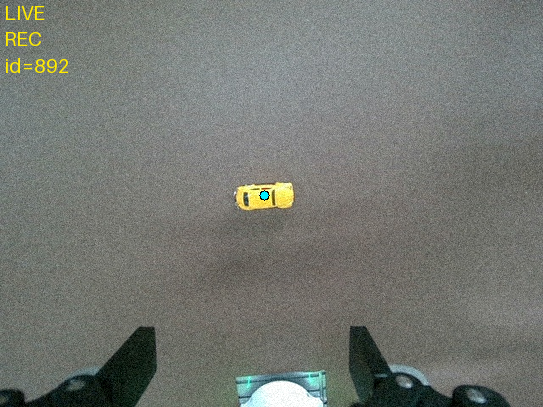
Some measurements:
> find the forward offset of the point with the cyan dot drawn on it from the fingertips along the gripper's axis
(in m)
0.430 m
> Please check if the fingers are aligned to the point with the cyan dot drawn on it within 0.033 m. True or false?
false
